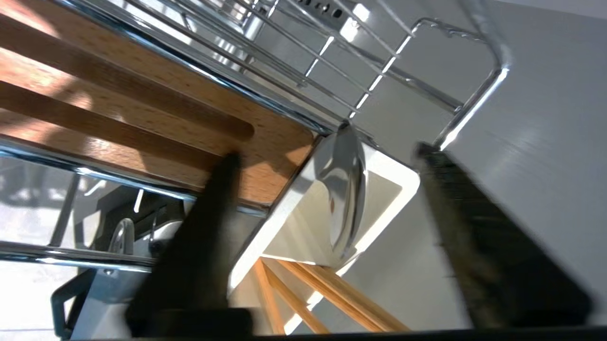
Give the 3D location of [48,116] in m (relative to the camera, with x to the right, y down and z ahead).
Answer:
(-0.077, -0.017, 0.094)

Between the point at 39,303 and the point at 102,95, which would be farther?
the point at 39,303

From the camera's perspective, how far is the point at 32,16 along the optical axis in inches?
3.19

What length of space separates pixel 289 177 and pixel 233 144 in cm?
3.0

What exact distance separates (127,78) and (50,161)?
39 mm

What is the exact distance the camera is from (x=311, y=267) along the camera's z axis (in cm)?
18.8

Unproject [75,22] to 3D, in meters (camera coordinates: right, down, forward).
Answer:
(-0.061, -0.041, 0.084)

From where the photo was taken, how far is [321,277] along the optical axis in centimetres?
18.1

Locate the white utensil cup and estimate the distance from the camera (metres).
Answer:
(403, 182), 0.161 metres

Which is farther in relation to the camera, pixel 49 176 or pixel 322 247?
pixel 49 176

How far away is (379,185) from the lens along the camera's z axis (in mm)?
158

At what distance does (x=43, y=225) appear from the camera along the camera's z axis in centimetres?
73.2

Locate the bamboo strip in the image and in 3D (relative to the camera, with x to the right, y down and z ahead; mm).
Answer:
(119, 118), at (-59, -18, 101)

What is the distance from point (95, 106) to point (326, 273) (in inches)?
5.59

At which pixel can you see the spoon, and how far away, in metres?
(346, 185), 0.115 metres

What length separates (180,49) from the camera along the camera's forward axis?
9.8 cm

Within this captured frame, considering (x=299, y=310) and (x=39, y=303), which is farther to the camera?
(x=39, y=303)

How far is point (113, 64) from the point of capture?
0.093 metres

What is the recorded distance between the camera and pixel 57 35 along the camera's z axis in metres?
0.085

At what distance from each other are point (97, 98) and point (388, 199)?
134 millimetres
